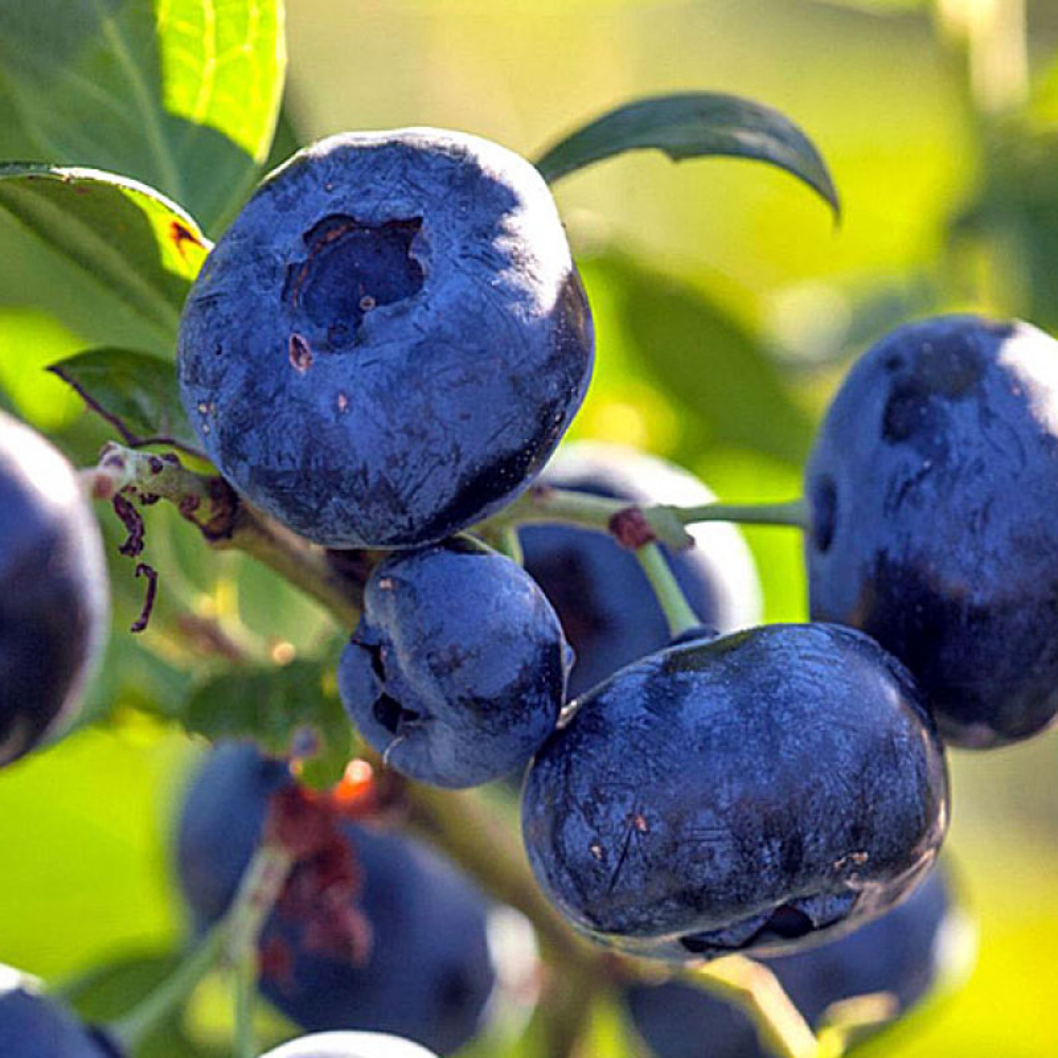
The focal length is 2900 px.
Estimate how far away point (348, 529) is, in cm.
10.4
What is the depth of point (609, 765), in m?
0.107
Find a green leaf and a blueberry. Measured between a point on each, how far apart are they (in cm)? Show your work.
Green leaf: pixel (694, 136), depth: about 12.2 cm
Blueberry: pixel (737, 795), depth: about 10.5 cm
Difference in the image plane: about 2.6 cm
Depth difference = 12.2 - 10.5 = 1.7 cm
Straight-line distance = sqrt(difference in the image plane^2 + depth difference^2) = sqrt(2.6^2 + 1.7^2) = 3.1 cm
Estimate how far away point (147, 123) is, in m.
0.123
